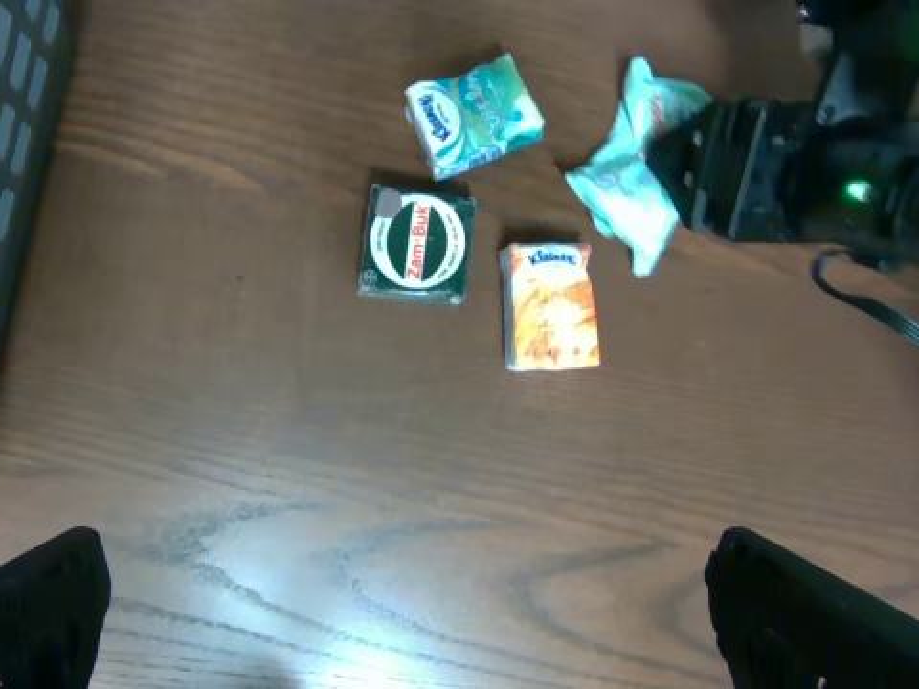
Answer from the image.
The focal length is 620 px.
width of the teal wipes pack seen at x=471, y=111 ... 2.7 in.
the teal wipes pack seen at x=471, y=111 range from camera ... 14.1 in.
true width of the dark green Zam-Buk box ... 2.4 in.
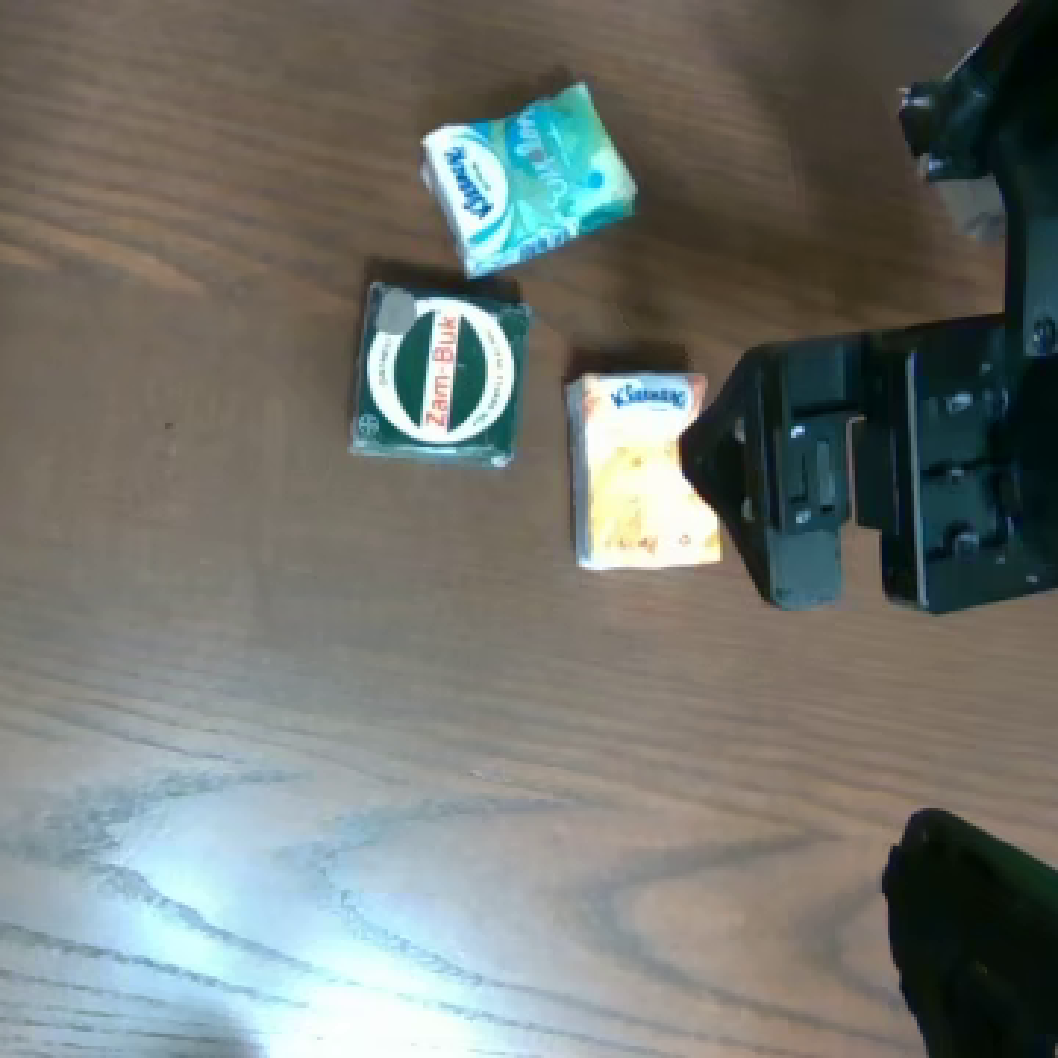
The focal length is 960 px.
width of the mint wipes pack seen at x=524, y=174 ... 2.7 in.
the mint wipes pack seen at x=524, y=174 range from camera ... 14.1 in.
